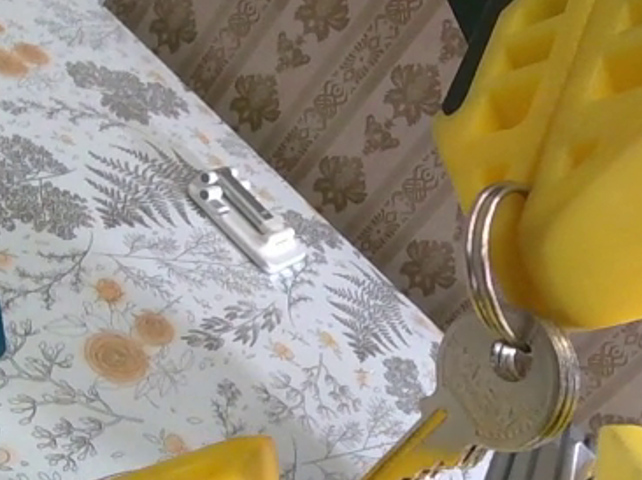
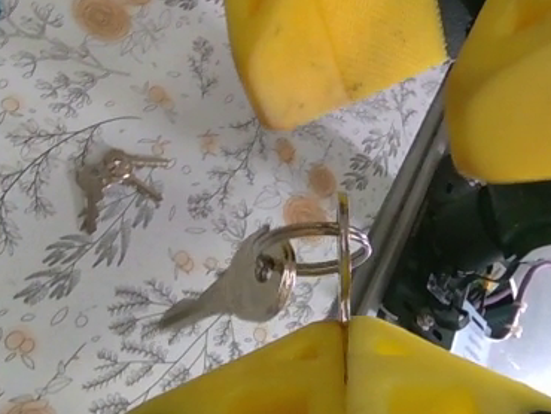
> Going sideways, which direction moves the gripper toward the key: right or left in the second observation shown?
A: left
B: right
A: left
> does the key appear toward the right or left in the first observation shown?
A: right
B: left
A: right
